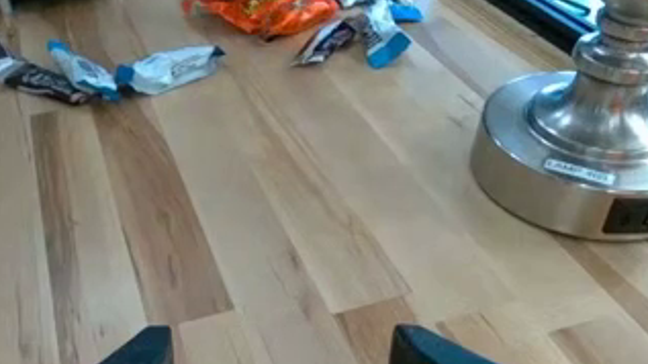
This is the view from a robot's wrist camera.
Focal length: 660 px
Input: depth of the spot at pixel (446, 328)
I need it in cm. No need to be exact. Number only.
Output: 32
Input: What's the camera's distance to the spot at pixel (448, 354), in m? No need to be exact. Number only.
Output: 0.09
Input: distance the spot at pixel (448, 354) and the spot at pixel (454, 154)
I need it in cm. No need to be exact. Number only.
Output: 36
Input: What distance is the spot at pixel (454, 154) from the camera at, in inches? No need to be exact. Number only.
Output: 17
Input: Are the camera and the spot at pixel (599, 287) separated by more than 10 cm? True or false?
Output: True
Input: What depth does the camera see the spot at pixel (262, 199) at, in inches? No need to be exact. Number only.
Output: 16
